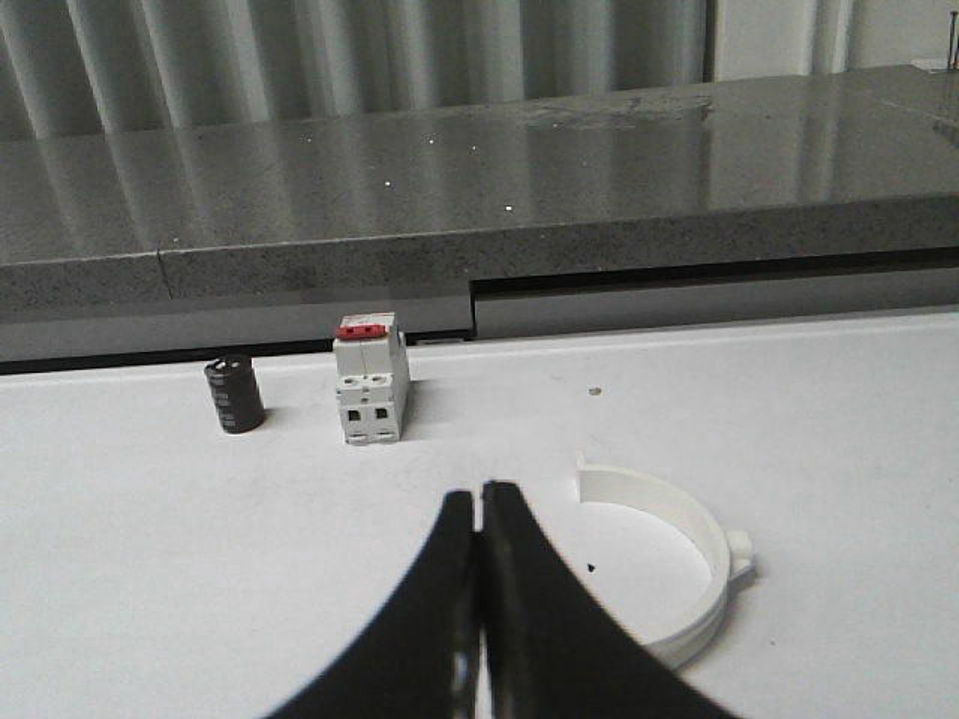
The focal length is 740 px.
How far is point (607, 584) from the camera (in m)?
0.35
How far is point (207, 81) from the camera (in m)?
1.02
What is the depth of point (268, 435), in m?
0.49
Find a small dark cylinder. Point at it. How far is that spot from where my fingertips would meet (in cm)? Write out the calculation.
Where the fingertips would meet: pixel (493, 544), depth: about 11.7 cm
Small dark cylinder: pixel (231, 378), depth: about 48.1 cm
Ahead = object depth - fingertip depth = 48.1 - 11.7 = 36.4 cm
Right of the fingertips: about -16.1 cm
Down from the fingertips: about -0.9 cm
Total distance = sqrt(ahead^2 + right^2 + down^2) = sqrt(36.4^2 + (-16.1)^2 + (-0.9)^2) = 39.8 cm
